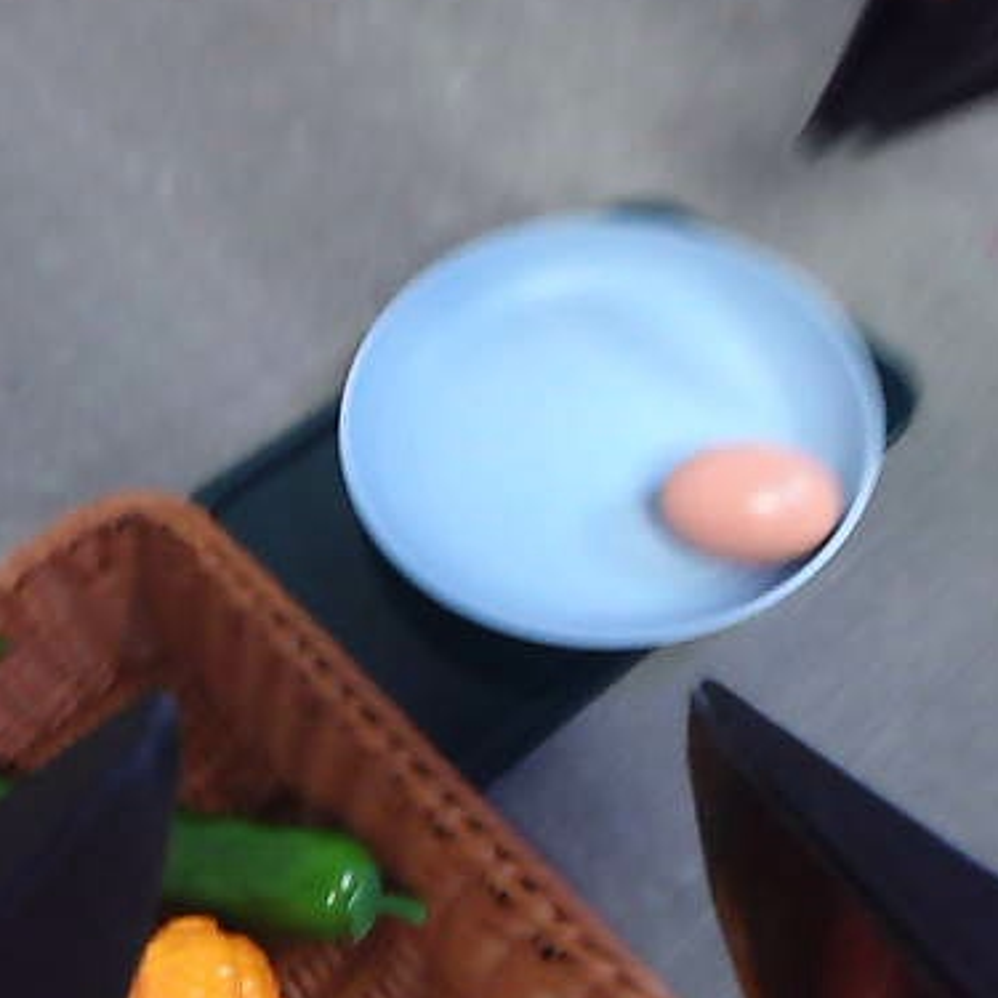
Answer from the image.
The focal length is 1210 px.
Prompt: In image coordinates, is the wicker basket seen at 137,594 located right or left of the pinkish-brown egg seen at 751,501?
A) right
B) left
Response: B

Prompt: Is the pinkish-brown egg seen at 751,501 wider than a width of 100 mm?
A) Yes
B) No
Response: B

